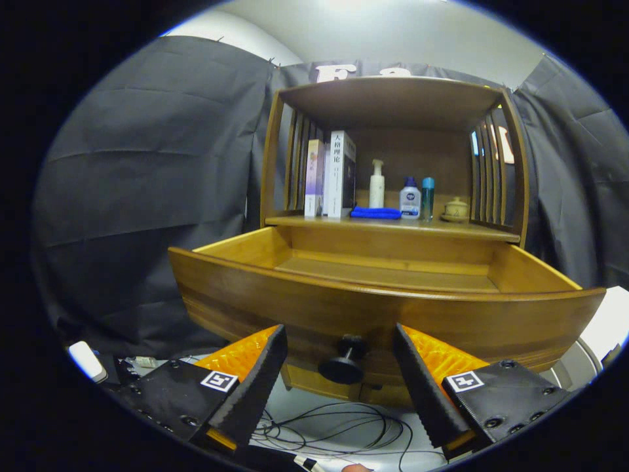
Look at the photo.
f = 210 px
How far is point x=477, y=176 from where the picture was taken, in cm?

50.4 cm

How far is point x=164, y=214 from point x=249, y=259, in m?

0.648 m

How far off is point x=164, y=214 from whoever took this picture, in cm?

75.8 cm

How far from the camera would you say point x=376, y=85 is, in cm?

38.1 cm

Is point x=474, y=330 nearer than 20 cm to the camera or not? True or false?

True

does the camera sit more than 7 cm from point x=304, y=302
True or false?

True

